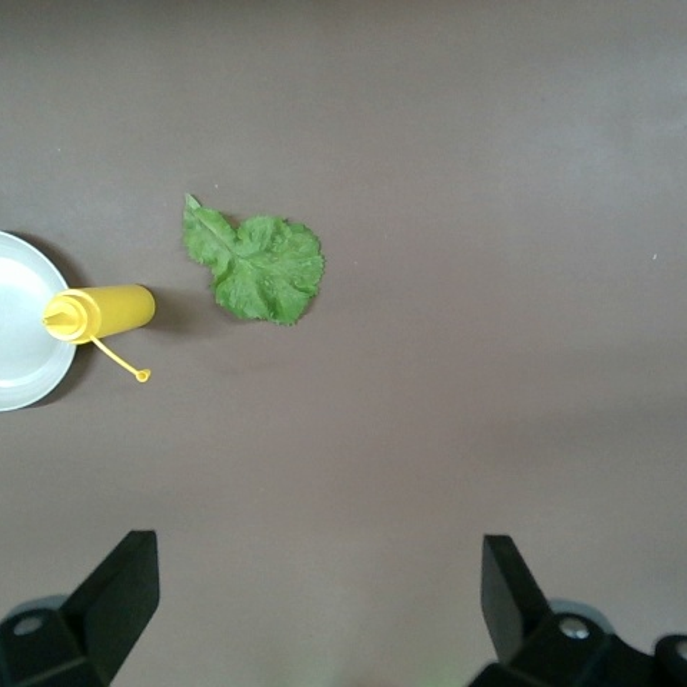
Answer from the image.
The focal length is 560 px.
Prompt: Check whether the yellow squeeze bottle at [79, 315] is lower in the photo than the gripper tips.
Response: No.

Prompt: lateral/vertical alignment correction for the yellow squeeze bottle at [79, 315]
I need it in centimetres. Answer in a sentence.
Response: The horizontal and vertical correction to target the yellow squeeze bottle at [79, 315] is 22.2 cm to the left and 5.0 cm up.

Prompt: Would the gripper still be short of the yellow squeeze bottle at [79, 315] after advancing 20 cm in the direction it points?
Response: yes

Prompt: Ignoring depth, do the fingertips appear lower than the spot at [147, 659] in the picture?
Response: No.

